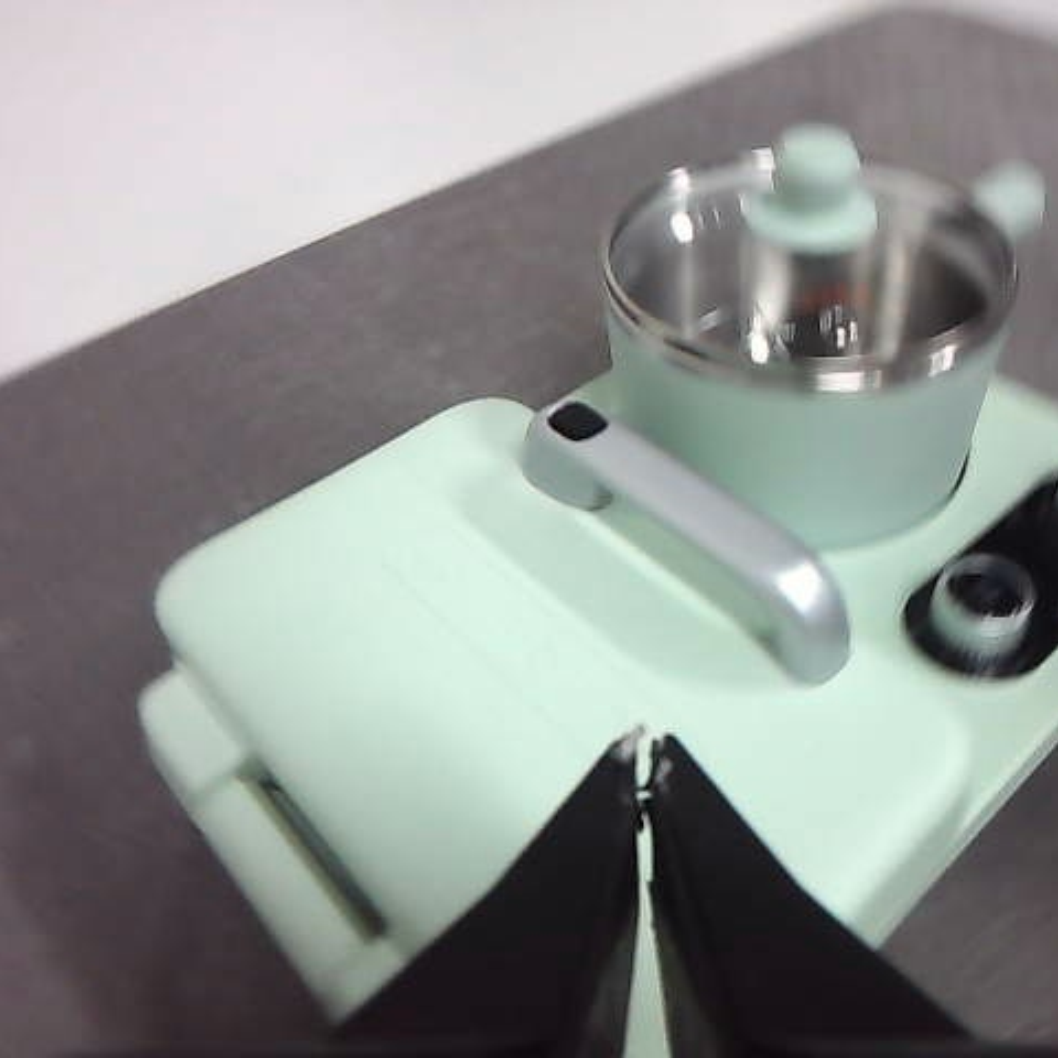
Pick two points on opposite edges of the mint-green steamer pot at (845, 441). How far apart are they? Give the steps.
Real span ≈ 15.1 cm
Opposite edges: (602, 261), (991, 377)
Span in pixels = √((991 - 602)² + (377 - 261)²) = 406 px
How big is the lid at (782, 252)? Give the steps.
Real span ≈ 15.3 cm
Opposite edges: (611, 231), (1014, 282)
Span in pixels = √((1014 - 611)² + (282 - 231)²) = 406 px
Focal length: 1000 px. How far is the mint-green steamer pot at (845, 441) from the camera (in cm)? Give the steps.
Distance = focal length · real span / span in pixels = 1000 · 15.1 / 406 = 37.2 cm
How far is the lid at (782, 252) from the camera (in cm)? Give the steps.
Distance = focal length · real span / span in pixels = 1000 · 15.3 / 406 = 37.7 cm
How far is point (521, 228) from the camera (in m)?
0.69
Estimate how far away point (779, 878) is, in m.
0.09
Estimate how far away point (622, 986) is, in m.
0.10
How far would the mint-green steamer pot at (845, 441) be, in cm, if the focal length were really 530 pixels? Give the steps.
Distance = focal length · real span / span in pixels = 530 · 15.1 / 406 = 19.7 cm
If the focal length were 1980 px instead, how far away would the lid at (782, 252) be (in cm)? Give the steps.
Distance = focal length · real span / span in pixels = 1980 · 15.3 / 406 = 74.6 cm
